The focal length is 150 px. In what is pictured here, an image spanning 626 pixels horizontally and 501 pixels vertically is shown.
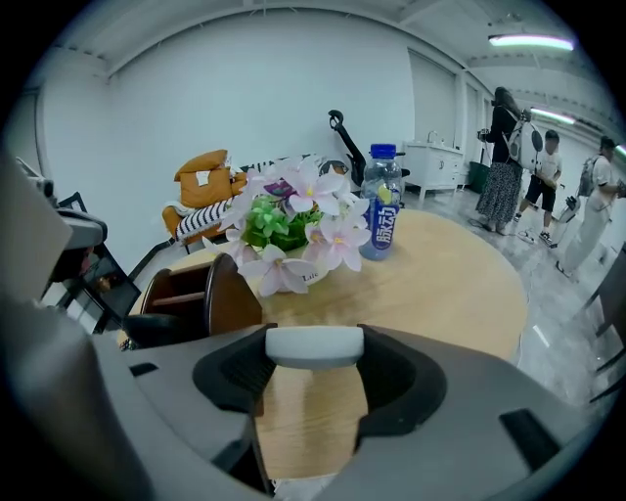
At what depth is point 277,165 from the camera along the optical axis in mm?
185

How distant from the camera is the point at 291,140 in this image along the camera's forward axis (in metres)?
1.449

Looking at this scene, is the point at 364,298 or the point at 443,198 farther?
the point at 443,198

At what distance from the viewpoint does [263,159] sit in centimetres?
149.1

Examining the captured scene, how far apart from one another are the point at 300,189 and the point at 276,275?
9.2 cm

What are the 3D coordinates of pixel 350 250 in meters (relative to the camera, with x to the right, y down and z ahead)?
(0.039, -0.002, 0.159)

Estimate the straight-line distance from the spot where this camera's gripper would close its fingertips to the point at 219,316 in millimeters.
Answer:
77

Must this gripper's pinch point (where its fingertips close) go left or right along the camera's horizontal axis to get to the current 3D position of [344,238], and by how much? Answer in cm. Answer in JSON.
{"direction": "right", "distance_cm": 3.8}

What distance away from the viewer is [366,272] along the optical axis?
26.3cm

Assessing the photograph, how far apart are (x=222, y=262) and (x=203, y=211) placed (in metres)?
1.391

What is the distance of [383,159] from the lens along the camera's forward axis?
0.624 feet

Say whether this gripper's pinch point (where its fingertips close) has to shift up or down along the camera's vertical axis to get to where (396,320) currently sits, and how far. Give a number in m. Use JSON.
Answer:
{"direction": "down", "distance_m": 0.043}

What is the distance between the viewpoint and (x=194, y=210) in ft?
3.795

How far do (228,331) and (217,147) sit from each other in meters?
1.979

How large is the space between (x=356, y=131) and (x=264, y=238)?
2093mm

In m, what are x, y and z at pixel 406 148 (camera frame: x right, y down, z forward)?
(1.329, -1.512, 1.688)

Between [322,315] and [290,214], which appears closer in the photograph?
[290,214]

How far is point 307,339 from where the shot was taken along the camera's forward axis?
0.252 feet

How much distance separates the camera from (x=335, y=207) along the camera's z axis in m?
0.141

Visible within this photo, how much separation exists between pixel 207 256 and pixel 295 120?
5.810ft

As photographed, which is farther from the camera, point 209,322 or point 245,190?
point 245,190

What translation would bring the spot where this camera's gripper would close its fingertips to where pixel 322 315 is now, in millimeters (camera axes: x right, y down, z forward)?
(17, 40, 99)

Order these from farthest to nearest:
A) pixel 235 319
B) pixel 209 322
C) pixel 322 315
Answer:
1. pixel 322 315
2. pixel 235 319
3. pixel 209 322

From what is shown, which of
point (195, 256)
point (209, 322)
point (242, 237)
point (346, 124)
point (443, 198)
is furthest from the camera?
point (443, 198)

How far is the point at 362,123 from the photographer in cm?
146.6

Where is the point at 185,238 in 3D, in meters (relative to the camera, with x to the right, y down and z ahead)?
(-1.185, -0.125, 1.090)

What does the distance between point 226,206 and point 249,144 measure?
0.847 m
